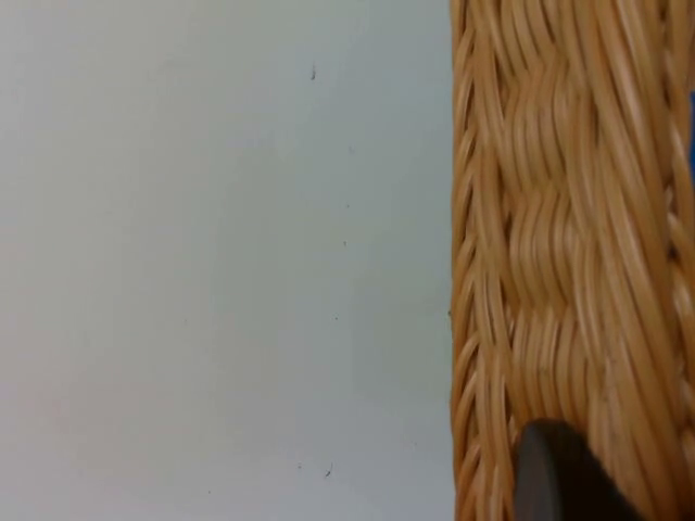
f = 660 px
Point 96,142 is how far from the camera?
26.1 cm
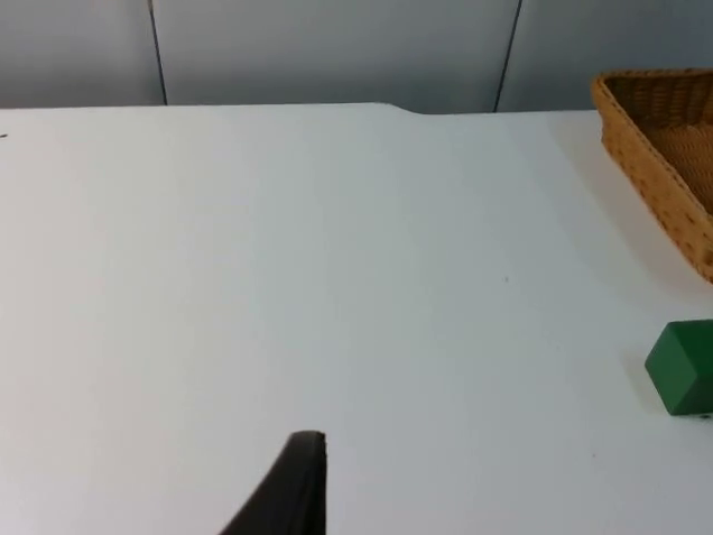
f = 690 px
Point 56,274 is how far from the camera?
57.1 cm
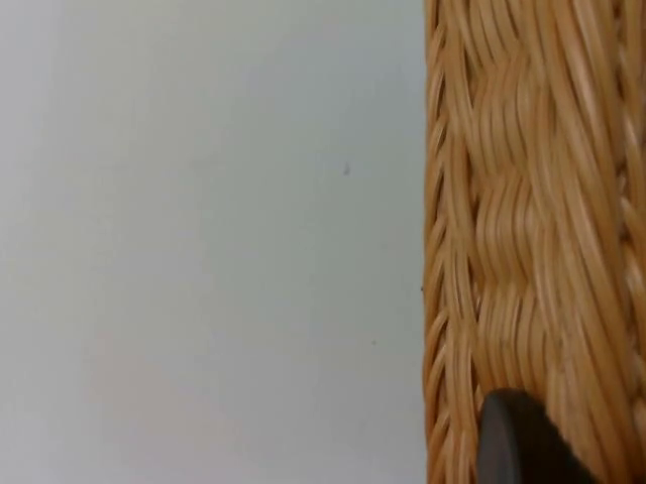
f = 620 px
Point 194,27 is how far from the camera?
25.4 cm
